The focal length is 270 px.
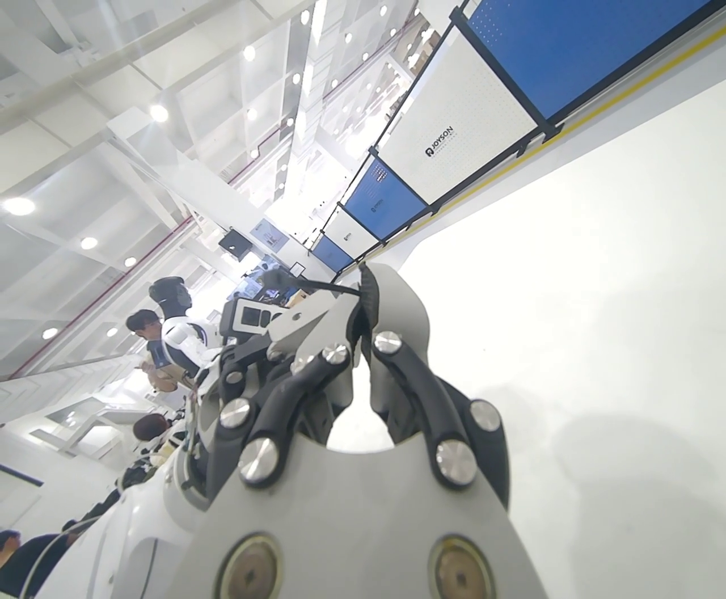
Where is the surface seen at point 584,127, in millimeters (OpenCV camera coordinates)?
(1332, -982, 1566)

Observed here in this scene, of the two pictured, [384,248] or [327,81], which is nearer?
[384,248]

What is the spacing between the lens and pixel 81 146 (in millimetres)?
3875

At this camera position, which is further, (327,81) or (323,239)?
(327,81)

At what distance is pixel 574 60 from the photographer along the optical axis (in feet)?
5.180

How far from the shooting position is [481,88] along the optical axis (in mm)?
1904

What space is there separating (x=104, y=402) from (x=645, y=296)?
841.5cm

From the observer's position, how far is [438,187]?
2.711 meters

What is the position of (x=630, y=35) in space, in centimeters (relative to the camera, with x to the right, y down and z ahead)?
(146.8, -141.1, 140.2)

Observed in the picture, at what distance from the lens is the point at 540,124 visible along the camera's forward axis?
6.212ft

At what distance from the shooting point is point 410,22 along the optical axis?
267.10 inches

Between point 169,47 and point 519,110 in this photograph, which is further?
point 169,47

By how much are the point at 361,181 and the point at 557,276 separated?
323.4 centimetres

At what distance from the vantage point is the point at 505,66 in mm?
1750

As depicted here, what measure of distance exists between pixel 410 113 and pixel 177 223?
6.846 meters

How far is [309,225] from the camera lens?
22.138ft

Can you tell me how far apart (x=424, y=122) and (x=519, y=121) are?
0.761m

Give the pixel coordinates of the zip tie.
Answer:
(320, 286)
